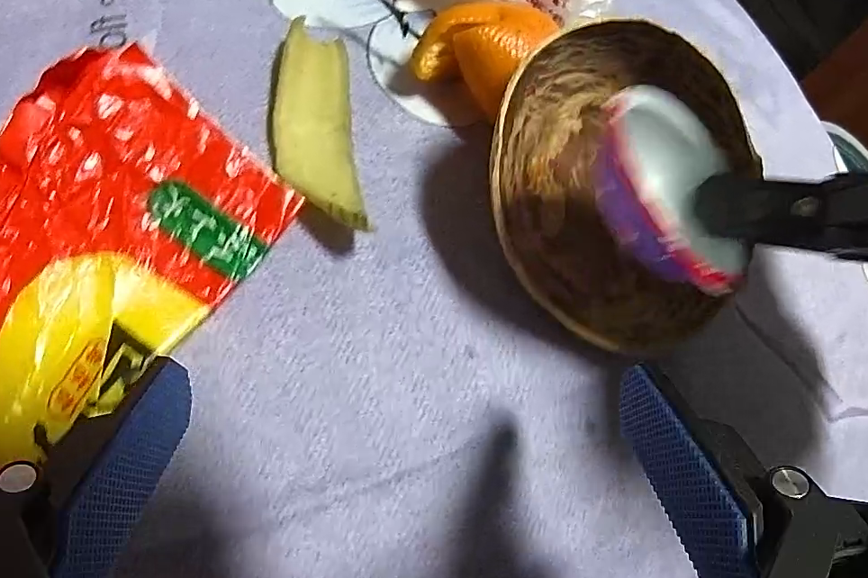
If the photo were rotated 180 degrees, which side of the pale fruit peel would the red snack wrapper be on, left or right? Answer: right
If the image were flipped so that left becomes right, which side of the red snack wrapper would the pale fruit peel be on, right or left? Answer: left
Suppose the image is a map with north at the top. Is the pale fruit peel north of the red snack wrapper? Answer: yes
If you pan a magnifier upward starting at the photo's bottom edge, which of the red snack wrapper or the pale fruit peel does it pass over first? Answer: the red snack wrapper
